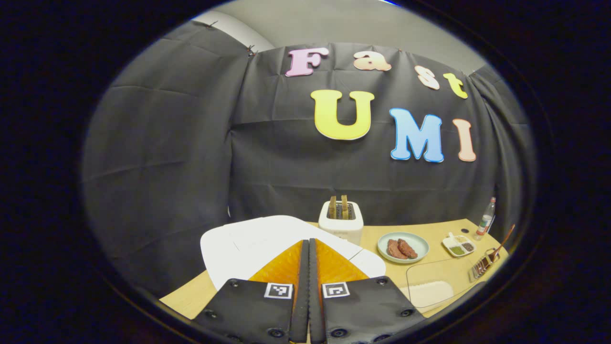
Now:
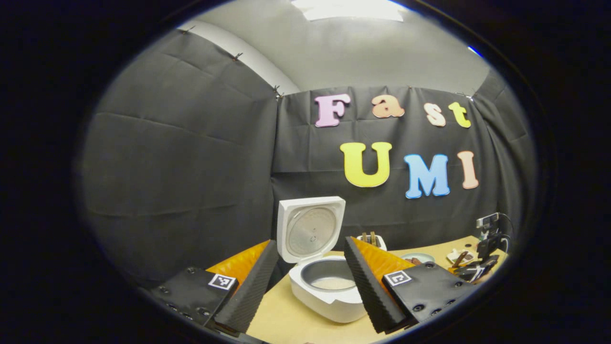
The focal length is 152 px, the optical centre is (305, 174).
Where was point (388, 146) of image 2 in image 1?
[370, 96]
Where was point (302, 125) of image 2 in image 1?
[271, 76]
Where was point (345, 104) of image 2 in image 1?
[322, 56]
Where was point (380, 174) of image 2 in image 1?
[358, 126]
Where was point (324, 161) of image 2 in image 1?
[292, 109]
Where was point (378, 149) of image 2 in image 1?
[357, 98]
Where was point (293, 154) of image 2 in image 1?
[257, 103]
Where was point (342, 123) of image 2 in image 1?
[316, 72]
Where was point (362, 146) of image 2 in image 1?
[337, 94]
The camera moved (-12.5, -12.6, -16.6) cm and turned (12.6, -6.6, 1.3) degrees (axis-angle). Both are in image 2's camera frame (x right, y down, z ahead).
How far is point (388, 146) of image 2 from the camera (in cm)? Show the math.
Same point in image 1: (370, 96)
Lens distortion: too large to triangulate
Depth by eye: about 90.4 cm
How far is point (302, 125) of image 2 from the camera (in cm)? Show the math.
Same point in image 1: (271, 76)
Lens distortion: too large to triangulate
Depth by eye: about 120.0 cm
